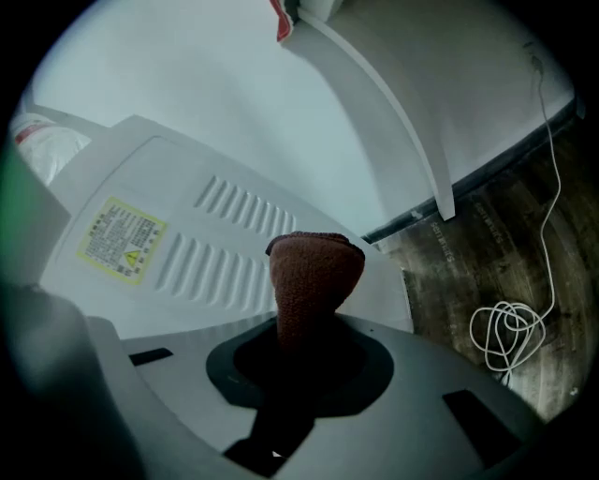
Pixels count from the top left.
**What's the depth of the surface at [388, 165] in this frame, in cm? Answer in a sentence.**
The scene depth at the surface at [388, 165] is 33.9 centimeters.

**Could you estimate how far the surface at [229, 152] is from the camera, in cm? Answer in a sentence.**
From where the picture was taken, the surface at [229, 152] is about 32.2 centimeters away.

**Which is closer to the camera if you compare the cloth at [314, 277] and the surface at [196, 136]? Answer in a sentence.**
Of the cloth at [314, 277] and the surface at [196, 136], the shallower in depth is the cloth at [314, 277].

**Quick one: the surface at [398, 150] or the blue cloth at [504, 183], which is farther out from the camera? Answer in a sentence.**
I'd need a view that shows the blue cloth, and this one doesn't.

